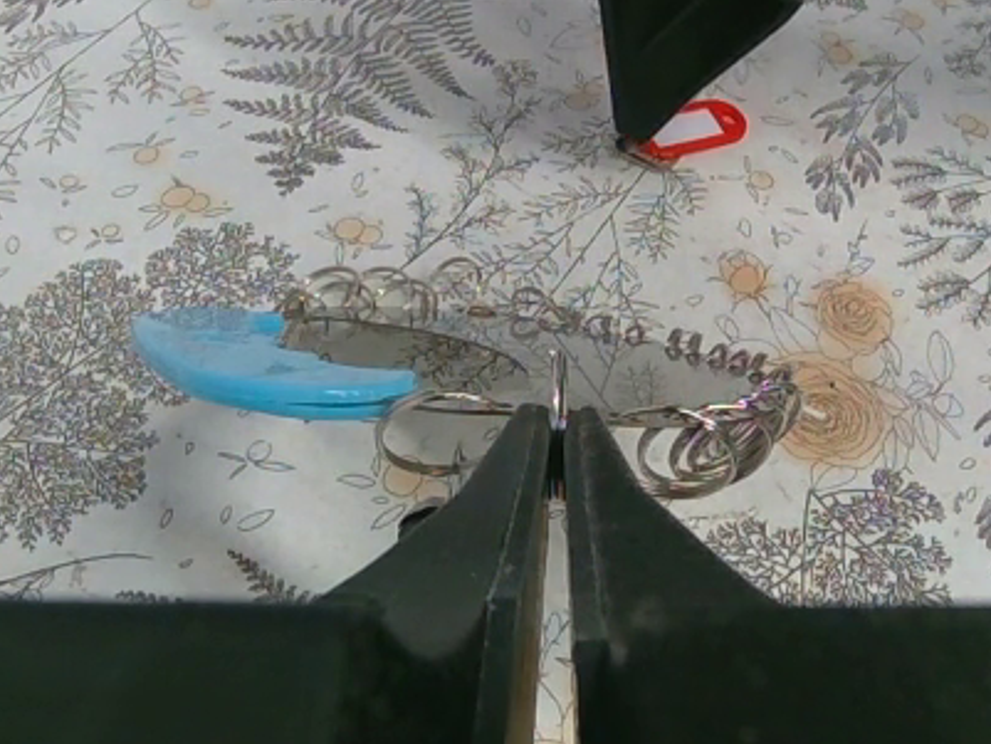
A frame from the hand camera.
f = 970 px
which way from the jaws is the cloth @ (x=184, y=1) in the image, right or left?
left
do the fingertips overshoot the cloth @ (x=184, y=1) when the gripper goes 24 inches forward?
Yes.
